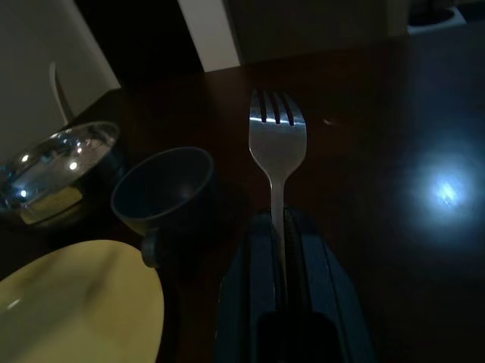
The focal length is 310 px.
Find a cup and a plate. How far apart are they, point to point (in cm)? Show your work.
Cup: pixel (172, 209), depth: about 22.2 cm
Plate: pixel (85, 304), depth: about 23.8 cm
Difference in the image plane: about 10.4 cm
Depth difference = 23.8 - 22.2 = 1.6 cm
Distance = sqrt(difference in the image plane^2 + depth difference^2) = sqrt(10.4^2 + 1.6^2) = 10.5 cm
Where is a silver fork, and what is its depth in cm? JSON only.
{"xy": [276, 134], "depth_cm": 12.7}
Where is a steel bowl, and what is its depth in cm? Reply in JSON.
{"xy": [38, 204], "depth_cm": 28.8}
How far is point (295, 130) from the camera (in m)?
0.128
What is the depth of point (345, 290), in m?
0.070
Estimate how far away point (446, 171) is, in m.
0.248
